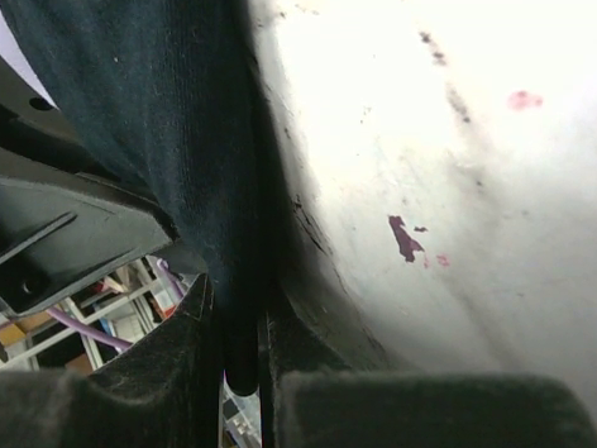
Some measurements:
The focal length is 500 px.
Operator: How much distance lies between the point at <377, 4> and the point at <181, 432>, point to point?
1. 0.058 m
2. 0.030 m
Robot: 1. 0.058 m
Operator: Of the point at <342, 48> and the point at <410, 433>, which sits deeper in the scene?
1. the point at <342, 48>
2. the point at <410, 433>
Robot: 1. the point at <342, 48>
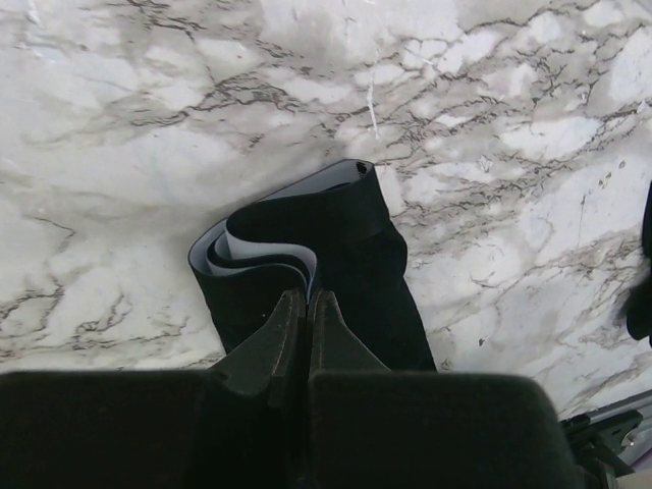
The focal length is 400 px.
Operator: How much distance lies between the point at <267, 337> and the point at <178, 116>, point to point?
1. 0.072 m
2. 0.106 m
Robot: 2. 0.106 m
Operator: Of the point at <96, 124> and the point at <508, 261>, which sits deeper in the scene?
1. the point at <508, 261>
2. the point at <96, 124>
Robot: 1. the point at <508, 261>
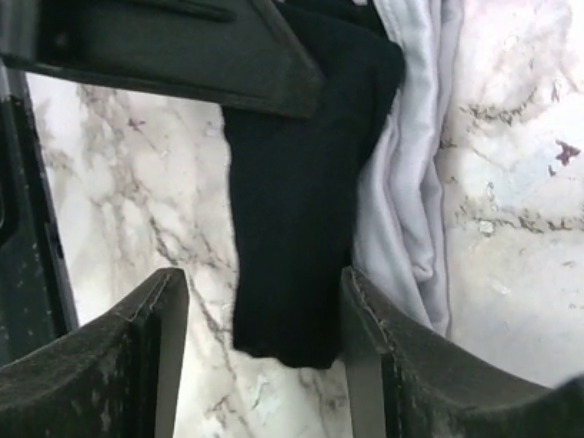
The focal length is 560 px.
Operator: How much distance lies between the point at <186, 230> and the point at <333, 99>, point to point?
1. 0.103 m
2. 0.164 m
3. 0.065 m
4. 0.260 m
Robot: 1. 0.103 m
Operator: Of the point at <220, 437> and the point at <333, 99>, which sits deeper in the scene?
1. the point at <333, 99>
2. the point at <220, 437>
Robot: 2. the point at <220, 437>
